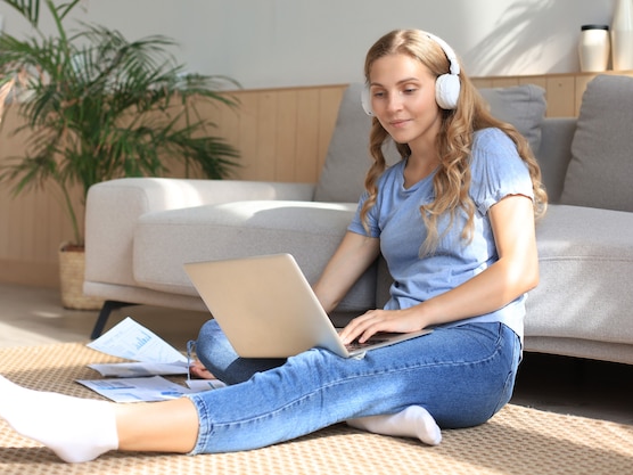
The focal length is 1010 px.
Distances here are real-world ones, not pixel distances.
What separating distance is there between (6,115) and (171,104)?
3.78ft

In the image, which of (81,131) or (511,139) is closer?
(511,139)

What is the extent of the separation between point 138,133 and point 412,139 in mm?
1932

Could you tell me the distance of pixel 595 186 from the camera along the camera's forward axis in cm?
262

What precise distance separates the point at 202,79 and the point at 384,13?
817mm

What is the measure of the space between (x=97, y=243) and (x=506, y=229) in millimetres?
1467

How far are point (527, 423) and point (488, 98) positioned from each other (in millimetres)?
1183

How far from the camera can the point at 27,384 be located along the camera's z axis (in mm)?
2282

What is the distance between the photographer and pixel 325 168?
10.7ft

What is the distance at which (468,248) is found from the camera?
1.85 m

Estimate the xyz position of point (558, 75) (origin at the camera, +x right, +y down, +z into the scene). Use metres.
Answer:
(0.76, -0.51, 3.20)

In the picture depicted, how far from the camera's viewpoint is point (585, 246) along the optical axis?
6.66 feet

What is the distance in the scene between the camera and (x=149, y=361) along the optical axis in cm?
244

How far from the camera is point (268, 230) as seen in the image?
2.50 m

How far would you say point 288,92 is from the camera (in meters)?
3.84

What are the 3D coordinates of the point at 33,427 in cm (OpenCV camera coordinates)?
(-40, 27, 144)

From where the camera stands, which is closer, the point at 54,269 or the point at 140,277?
the point at 140,277

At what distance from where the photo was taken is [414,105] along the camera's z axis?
1904 millimetres

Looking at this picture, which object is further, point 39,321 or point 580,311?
point 39,321

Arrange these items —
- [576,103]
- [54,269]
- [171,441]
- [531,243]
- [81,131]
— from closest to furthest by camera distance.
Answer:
[171,441] → [531,243] → [576,103] → [81,131] → [54,269]

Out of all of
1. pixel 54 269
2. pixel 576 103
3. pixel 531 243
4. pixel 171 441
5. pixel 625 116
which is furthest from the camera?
pixel 54 269

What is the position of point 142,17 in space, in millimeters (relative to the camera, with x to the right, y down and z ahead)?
(-756, -957, 4388)

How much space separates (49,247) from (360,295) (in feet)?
9.19
